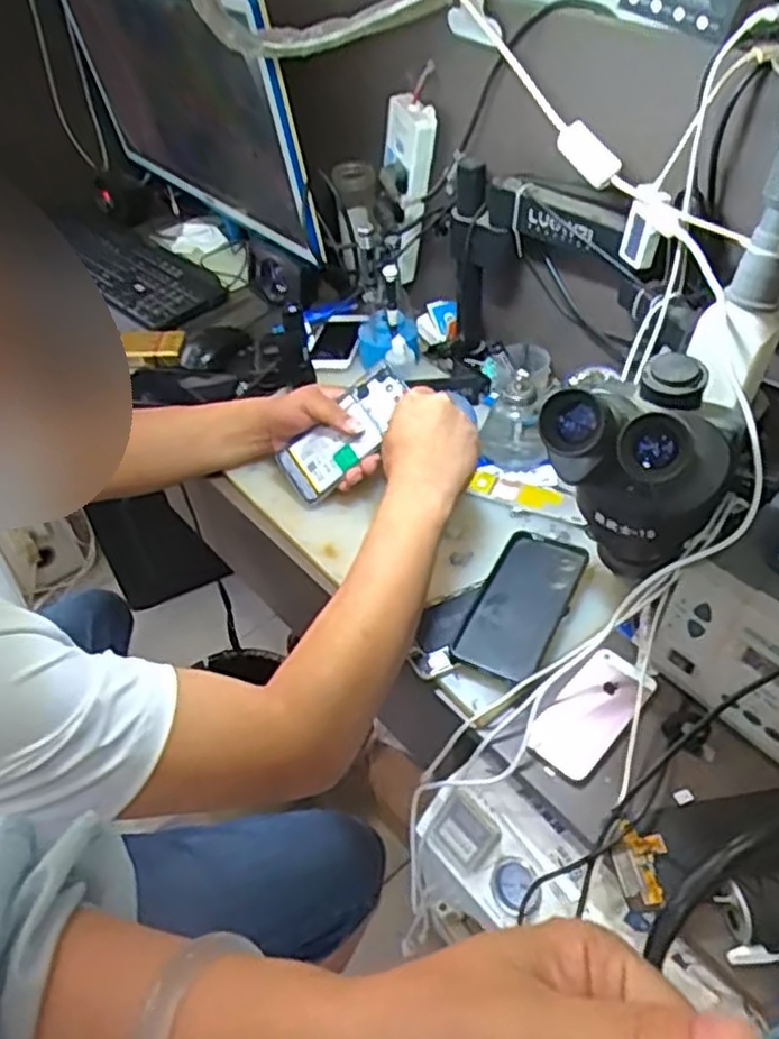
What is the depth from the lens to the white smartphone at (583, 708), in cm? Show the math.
Edges: (629, 662), (548, 766)
Actual size across the line of sight ~ 11.1 cm
Apparent size = sqrt((629 - 548)**2 + (766 - 662)**2) = 132 px
Focal length ~ 790 px
Depth = focal length * actual size / apparent size = 790 * 11.1 / 132 = 66.4 cm
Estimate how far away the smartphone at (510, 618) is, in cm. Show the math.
Edges: (553, 540), (487, 674)
Actual size across the line of sight ~ 13.9 cm
Apparent size = sqrt((553 - 487)**2 + (674 - 540)**2) = 149 px
Depth = focal length * actual size / apparent size = 790 * 13.9 / 149 = 73.7 cm
